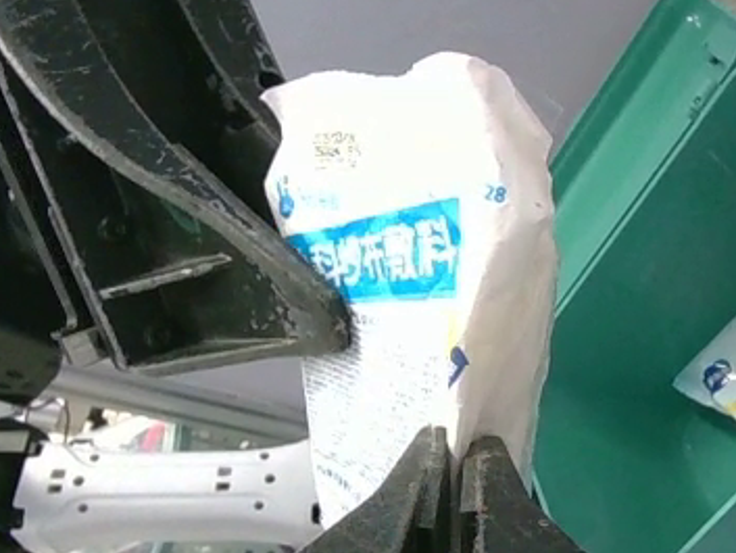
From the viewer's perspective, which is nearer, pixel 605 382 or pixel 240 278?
pixel 240 278

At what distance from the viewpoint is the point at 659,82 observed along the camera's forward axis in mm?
495

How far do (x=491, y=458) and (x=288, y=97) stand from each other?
0.337 feet

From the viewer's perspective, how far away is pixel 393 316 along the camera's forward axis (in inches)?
6.26

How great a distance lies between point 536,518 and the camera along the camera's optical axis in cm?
9.4

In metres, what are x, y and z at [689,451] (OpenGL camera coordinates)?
(0.186, -0.101, -0.450)

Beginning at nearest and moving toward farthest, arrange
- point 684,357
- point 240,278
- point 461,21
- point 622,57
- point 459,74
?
point 459,74
point 240,278
point 684,357
point 622,57
point 461,21

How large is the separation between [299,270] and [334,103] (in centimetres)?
3.5

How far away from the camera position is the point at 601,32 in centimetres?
65.2

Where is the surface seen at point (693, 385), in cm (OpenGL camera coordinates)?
(17.6, -5.8, -42.4)

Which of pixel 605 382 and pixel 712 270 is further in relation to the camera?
pixel 605 382

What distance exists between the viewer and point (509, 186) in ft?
0.414

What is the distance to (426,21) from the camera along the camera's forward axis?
2.109 feet

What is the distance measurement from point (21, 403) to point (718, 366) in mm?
335

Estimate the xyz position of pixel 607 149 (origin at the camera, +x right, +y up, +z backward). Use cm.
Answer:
(15.6, 8.3, -52.6)

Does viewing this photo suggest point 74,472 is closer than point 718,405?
No

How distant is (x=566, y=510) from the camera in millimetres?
389

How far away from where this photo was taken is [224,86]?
22.8 cm

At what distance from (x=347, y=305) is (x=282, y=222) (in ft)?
0.106

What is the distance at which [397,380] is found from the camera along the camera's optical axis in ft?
0.521

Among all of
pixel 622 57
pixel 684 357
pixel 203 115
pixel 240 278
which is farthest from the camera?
pixel 622 57

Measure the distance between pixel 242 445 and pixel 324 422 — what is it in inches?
29.06

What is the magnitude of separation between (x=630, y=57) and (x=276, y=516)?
1.197 feet
